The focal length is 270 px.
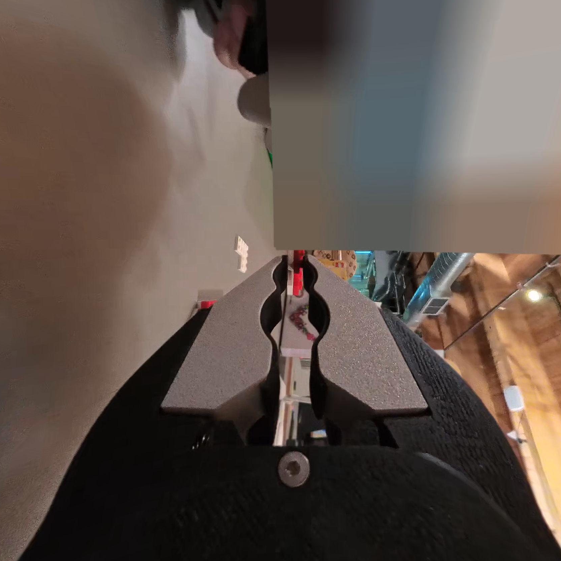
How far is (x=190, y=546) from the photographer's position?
0.139 feet

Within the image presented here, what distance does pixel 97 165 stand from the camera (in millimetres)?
116

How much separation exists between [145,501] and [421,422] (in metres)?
0.057

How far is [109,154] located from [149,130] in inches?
1.42

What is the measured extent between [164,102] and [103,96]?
0.049 meters

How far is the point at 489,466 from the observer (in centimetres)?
5.1

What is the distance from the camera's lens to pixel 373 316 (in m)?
0.090

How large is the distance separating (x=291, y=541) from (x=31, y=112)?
0.134 meters

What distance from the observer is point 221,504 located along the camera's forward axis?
1.81 inches

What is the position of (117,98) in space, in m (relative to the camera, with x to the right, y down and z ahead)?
(-0.072, -0.082, 0.126)

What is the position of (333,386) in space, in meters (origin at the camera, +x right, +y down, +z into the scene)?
(0.014, 0.027, 0.068)

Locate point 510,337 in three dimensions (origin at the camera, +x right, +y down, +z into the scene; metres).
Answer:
(2.903, 0.716, 3.206)

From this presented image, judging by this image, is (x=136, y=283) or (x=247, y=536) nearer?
(x=247, y=536)

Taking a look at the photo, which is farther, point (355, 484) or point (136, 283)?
point (136, 283)

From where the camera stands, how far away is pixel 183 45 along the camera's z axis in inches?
7.02

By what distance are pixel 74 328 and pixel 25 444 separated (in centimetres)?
3.8

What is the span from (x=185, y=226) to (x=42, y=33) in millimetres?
103

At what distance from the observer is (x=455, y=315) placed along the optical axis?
4693 mm

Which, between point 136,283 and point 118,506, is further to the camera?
point 136,283

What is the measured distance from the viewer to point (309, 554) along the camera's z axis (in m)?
0.040

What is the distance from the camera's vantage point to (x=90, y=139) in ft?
0.371
